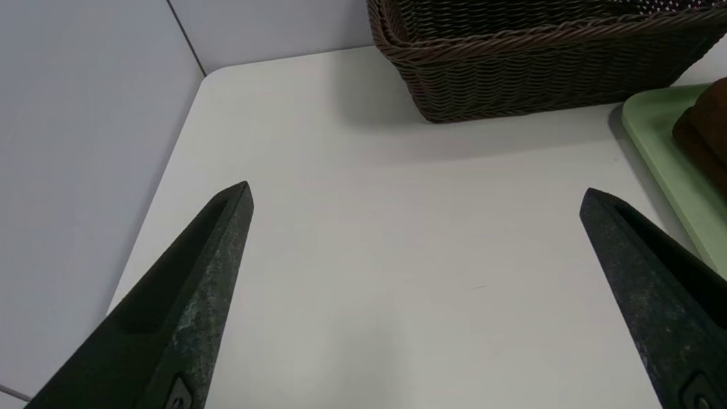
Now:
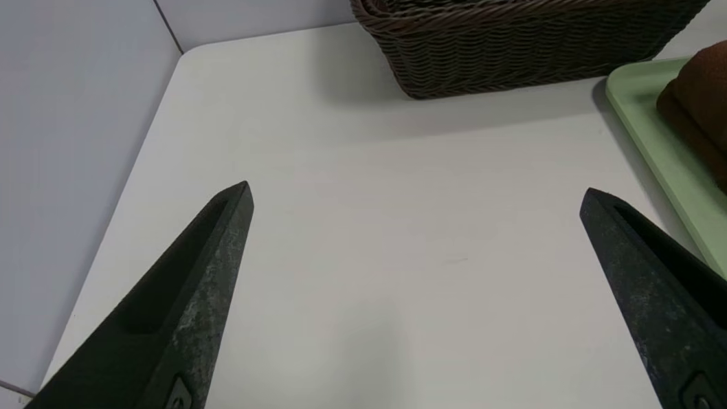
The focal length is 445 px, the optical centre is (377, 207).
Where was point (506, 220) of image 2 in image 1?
[522, 246]
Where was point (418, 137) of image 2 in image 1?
[436, 161]
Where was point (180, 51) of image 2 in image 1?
[203, 73]
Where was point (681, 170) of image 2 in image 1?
[697, 199]
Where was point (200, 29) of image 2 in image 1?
[224, 51]
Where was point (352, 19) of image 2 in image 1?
[372, 44]
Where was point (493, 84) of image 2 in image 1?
[510, 109]
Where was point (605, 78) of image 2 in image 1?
[621, 104]
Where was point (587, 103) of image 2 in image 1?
[604, 130]
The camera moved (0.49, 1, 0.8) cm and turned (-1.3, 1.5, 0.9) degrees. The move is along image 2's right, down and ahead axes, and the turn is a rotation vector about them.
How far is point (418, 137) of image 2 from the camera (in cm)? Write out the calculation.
Same point in image 1: (436, 161)
Lens distortion: small
With the camera's turn undone = (436, 161) rotated by (1.3, -1.5, -0.9) degrees = (424, 150)
Parallax in y = 150 - 137 = 13 px
Pixels from centre = 150 - 207 = -57 px
Depth = (focal length * move down - pixels from centre * move ahead) / parallax = (445 * 1 - (-57) * 0.8) / 13 = (445 - (-45.6)) / 13 = 490.6 / 13 = 37.7 cm
